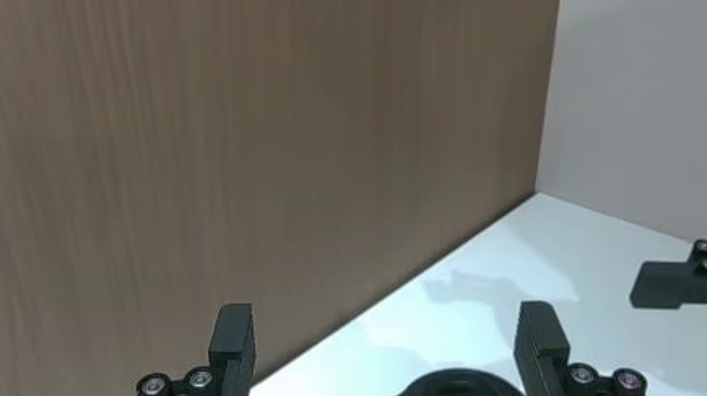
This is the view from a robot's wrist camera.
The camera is 325mm above the table.
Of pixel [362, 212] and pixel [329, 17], pixel [329, 17] is higher.
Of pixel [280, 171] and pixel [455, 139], pixel [280, 171] is higher.
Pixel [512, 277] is 0mm above the table.
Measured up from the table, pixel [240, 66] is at 221mm.
